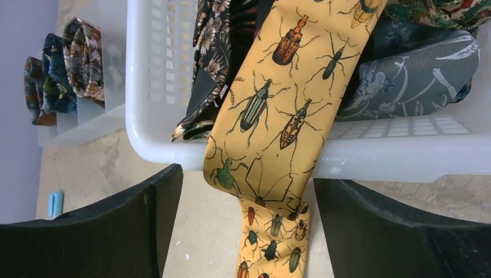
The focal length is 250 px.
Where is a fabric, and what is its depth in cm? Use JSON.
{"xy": [275, 119], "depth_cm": 11.4}
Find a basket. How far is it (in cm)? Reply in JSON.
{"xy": [416, 149], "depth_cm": 10.0}
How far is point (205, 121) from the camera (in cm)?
15.8
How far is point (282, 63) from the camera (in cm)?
11.4
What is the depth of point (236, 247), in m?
0.266
